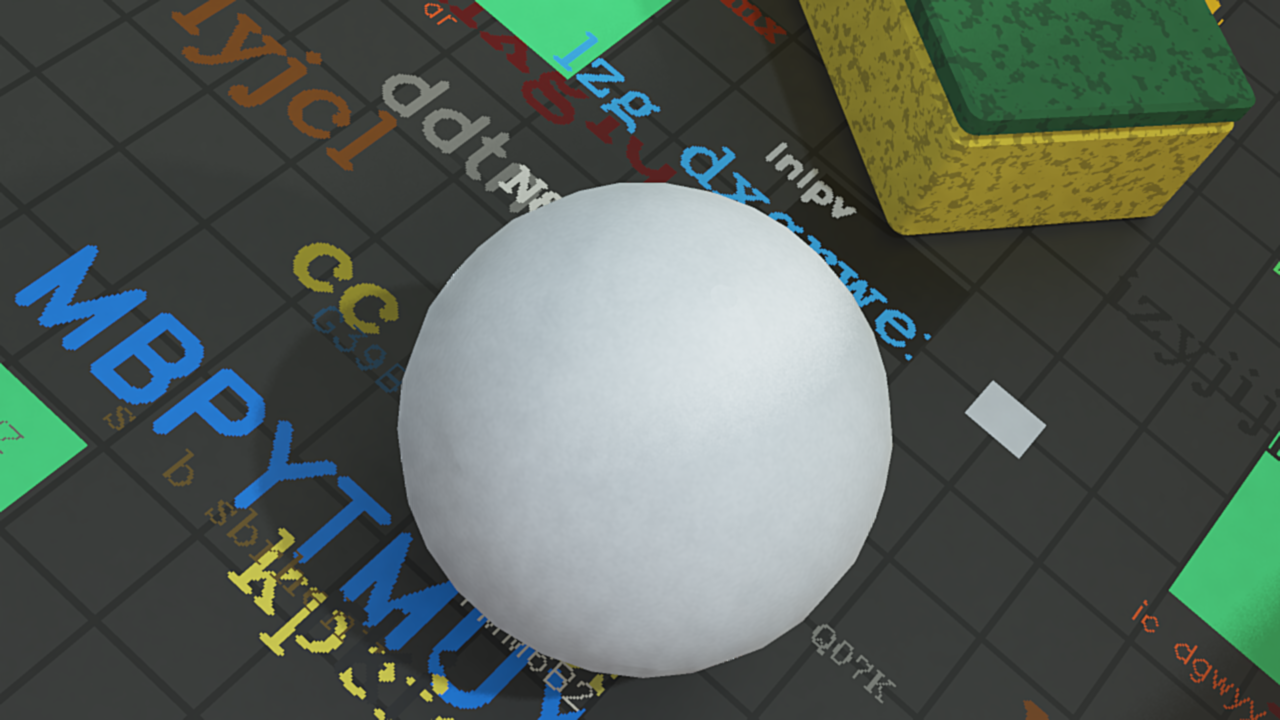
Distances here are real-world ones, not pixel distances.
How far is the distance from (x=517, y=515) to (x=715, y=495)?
0.024 meters

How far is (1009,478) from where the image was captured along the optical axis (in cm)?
30.8

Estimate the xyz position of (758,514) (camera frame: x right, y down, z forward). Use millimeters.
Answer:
(14, 19, 222)

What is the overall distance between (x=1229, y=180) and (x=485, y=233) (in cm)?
15.3

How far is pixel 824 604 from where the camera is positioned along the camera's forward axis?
285 mm

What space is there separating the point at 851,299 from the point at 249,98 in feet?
0.376

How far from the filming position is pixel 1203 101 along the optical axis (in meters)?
0.316

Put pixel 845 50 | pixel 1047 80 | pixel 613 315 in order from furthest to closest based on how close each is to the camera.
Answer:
pixel 845 50
pixel 1047 80
pixel 613 315

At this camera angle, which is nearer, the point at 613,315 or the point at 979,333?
the point at 613,315

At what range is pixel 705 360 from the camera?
0.722 feet

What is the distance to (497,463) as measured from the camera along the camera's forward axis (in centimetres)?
22.4

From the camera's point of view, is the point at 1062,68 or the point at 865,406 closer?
the point at 865,406

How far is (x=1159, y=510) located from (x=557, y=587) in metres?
0.131

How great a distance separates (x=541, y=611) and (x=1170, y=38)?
16.4cm

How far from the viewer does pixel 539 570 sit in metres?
0.226

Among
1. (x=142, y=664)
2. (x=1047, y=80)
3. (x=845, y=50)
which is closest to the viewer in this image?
(x=142, y=664)

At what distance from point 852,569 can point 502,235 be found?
0.086 m

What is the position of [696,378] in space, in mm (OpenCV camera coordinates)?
(7, 2, 219)

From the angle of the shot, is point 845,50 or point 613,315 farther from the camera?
point 845,50

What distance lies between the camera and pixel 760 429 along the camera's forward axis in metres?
0.221

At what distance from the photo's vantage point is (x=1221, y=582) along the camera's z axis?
309 millimetres

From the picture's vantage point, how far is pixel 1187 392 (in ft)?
1.079

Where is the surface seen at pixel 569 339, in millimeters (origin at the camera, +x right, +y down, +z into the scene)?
(-8, -2, 222)
